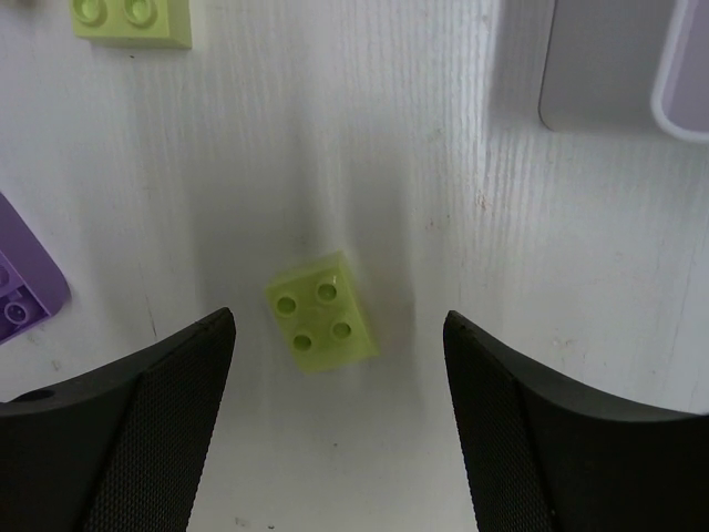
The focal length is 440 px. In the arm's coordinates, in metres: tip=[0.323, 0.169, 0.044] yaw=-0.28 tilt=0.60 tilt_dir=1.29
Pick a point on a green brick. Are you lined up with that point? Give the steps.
Green brick: at (316, 307)
Where the gripper would land if lowered straight down: (338, 306)
Gap right in the image ~ -0.009 m
Gap up in the image ~ -0.002 m
Image right, in the arm's axes = (cos(yaw), sin(yaw)) = (cos(-0.28), sin(-0.28)) = (0.961, -0.276)
Image up, in the arm's axes = (-sin(yaw), cos(yaw)) = (0.276, 0.961)
Move = gap right * image right + gap up * image up = -0.009 * (0.961, -0.276) + (-0.002) * (0.276, 0.961) = (-0.009, 0.001) m
Goal = tip + move = (0.323, 0.169) + (-0.009, 0.001) = (0.314, 0.170) m
Distance to move = sqrt((-0.009)**2 + 0.001**2) = 0.009 m
Lined up (within 0.02 m)? 0.009 < 0.02, so yes
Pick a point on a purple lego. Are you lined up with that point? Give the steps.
Purple lego: at (33, 285)
Where the gripper would land if lowered straight down: (338, 306)
Gap right in the image ~ -0.120 m
Gap up in the image ~ 0.004 m
Image right, in the arm's axes = (cos(yaw), sin(yaw)) = (cos(-0.28), sin(-0.28)) = (0.961, -0.276)
Image up, in the arm's axes = (-sin(yaw), cos(yaw)) = (0.276, 0.961)
Move = gap right * image right + gap up * image up = -0.120 * (0.961, -0.276) + 0.004 * (0.276, 0.961) = (-0.114, 0.037) m
Goal = tip + move = (0.323, 0.169) + (-0.114, 0.037) = (0.209, 0.206) m
Distance to move = sqrt((-0.114)**2 + 0.037**2) = 0.120 m
Lined up (within 0.02 m)? 0.120 >= 0.02, so no
